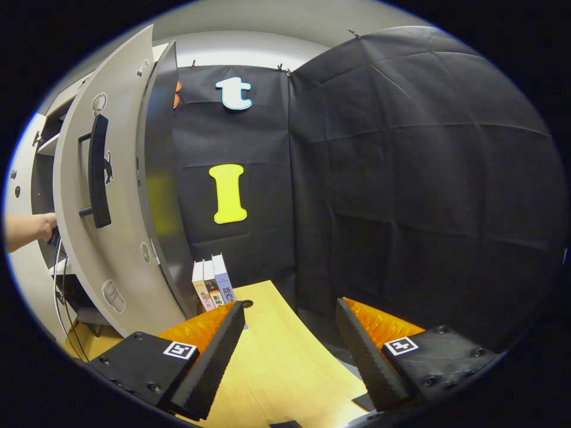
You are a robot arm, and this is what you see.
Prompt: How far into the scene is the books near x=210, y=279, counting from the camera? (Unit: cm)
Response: 45.4 centimeters

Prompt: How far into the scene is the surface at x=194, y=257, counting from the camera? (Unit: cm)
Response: 78.0 centimeters

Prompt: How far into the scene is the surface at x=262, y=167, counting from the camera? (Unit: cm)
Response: 93.0 centimeters

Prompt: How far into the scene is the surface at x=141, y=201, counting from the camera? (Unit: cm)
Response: 31.6 centimeters

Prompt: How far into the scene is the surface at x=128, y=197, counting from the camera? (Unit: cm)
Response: 26.2 centimeters

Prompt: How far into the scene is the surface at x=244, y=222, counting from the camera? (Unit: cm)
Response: 90.9 centimeters

